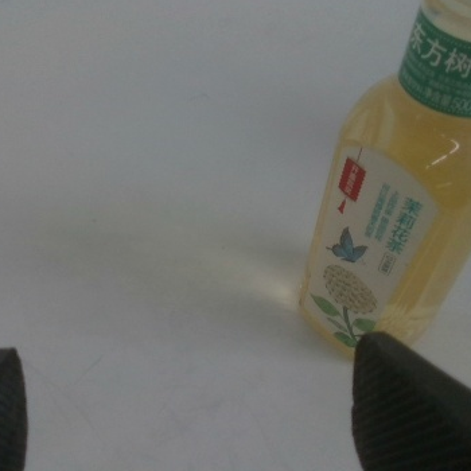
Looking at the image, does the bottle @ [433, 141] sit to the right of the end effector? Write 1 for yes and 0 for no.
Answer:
1
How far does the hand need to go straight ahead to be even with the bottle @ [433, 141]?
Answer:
About 0.100 m
